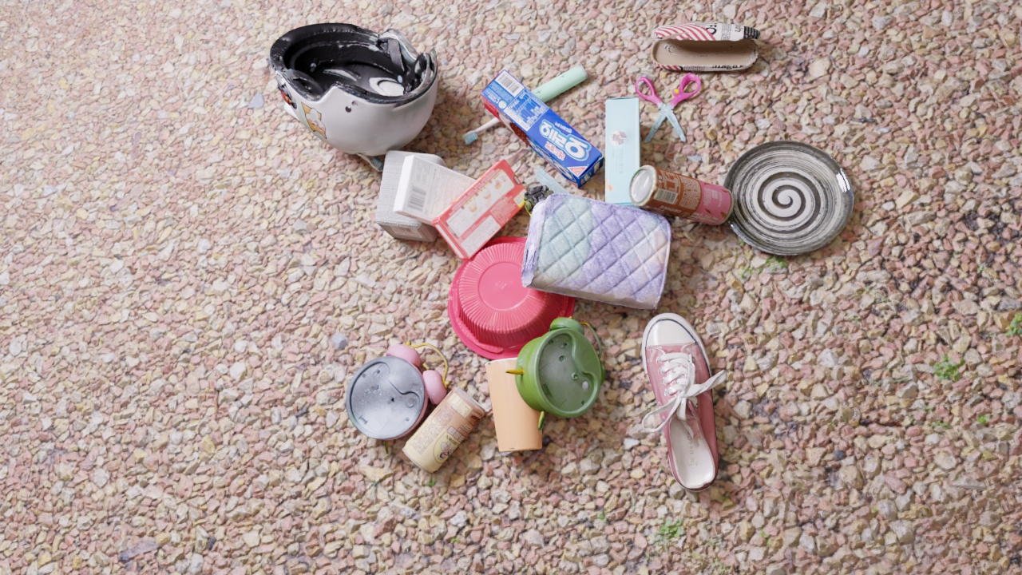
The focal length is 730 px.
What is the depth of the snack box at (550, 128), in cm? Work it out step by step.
Opposite edges: (489, 83), (594, 174)
Actual size ≈ 21.1 cm
Size in the image = √((594 − 489)² + (174 − 83)²) = 139 px
Depth = focal length × actual size ÷ size in the image = 730 × 21.1 ÷ 139 = 110.8 cm
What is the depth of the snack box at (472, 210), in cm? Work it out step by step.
Opposite edges: (447, 244), (517, 179)
Actual size ≈ 14.0 cm
Size in the image = √((517 − 447)² + (244 − 179)²) = 96 px
Depth = focal length × actual size ÷ size in the image = 730 × 14.0 ÷ 96 = 106.5 cm
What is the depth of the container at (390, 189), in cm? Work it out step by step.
Opposite edges: (416, 152), (405, 240)
Actual size ≈ 13.5 cm
Size in the image = √((416 − 405)² + (240 − 152)²) = 89 px
Depth = focal length × actual size ÷ size in the image = 730 × 13.5 ÷ 89 = 110.7 cm
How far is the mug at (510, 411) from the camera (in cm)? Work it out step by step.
Opposite edges: (507, 358), (522, 451)
Actual size ≈ 12.9 cm
Size in the image = √((522 − 507)² + (451 − 358)²) = 94 px
Depth = focal length × actual size ÷ size in the image = 730 × 12.9 ÷ 94 = 100.2 cm
